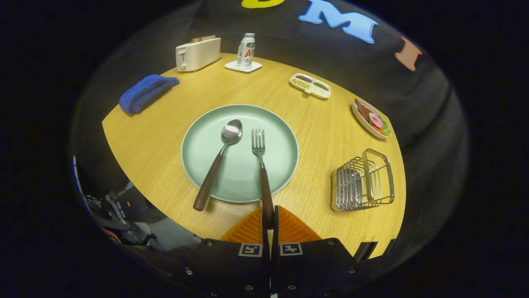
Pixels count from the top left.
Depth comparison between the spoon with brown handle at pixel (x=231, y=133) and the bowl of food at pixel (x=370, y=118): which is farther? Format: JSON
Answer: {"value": "bowl of food"}
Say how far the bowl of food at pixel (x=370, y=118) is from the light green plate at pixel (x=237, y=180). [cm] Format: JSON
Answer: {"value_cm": 50.4}
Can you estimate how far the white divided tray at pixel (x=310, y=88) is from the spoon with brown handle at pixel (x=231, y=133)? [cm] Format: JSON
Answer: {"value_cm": 35.2}
